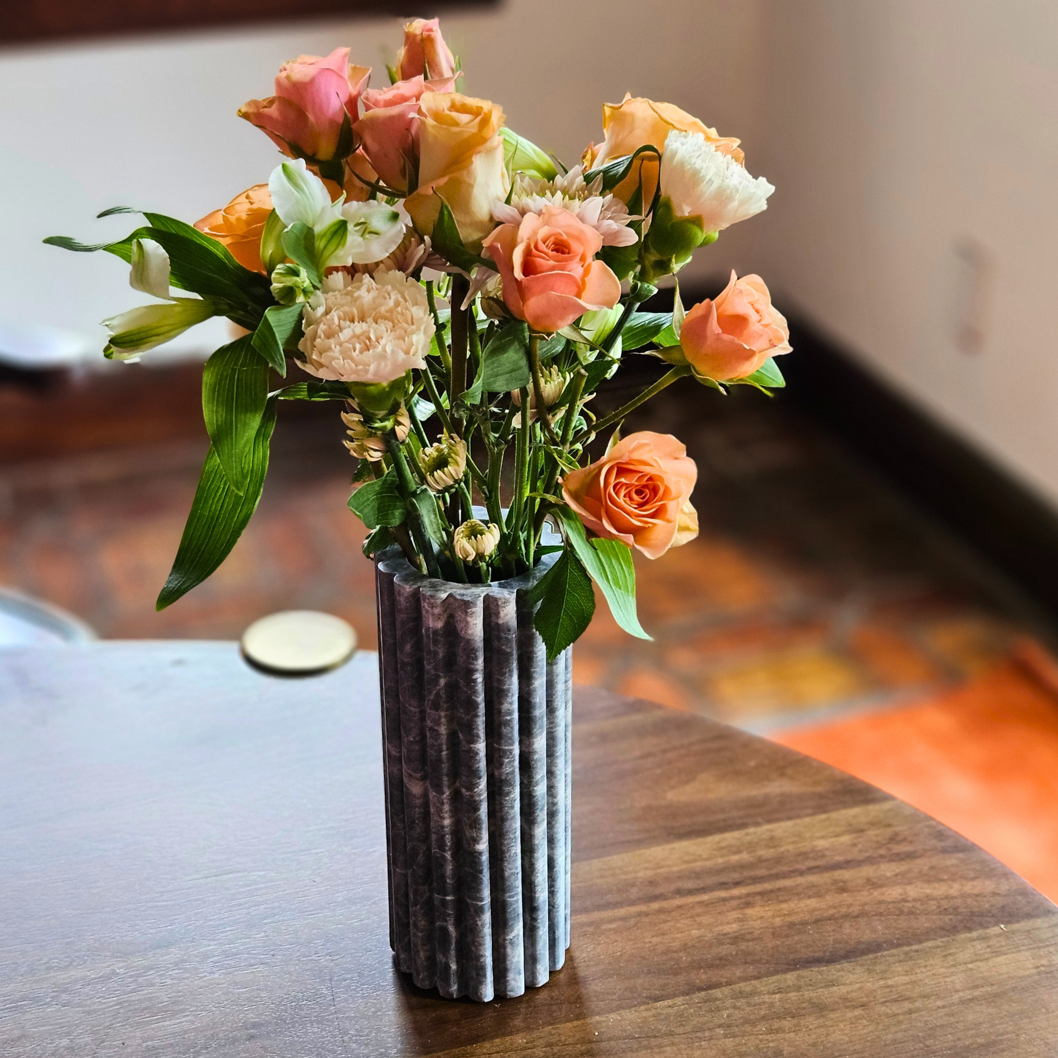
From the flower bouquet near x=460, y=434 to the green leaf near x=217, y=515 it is 117 millimetres.
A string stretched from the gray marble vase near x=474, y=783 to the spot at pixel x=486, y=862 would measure 45 millimetres.
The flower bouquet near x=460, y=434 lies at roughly 891 millimetres from the camera.
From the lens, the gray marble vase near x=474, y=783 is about 916 millimetres away.
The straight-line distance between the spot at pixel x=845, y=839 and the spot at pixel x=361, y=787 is 282 millimetres.
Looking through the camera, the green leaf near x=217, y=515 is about 862 millimetres away.
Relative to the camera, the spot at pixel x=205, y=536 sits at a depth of 862 millimetres.
